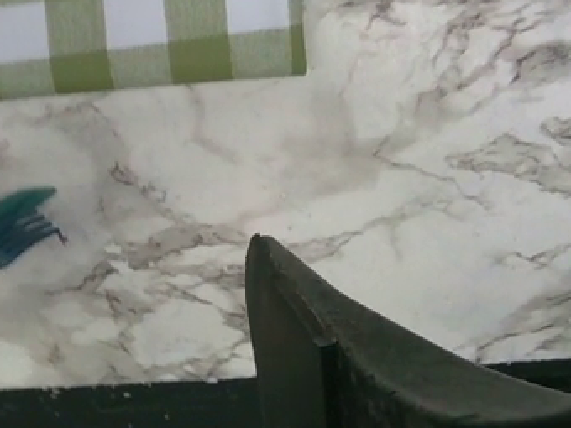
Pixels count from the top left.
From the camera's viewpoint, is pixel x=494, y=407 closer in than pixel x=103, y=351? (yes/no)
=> Yes
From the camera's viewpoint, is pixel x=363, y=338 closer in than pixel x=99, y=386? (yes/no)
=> Yes
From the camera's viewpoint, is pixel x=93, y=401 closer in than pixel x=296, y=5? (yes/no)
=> No
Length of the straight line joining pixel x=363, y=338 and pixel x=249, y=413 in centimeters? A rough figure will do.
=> 33
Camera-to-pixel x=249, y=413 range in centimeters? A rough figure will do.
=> 41
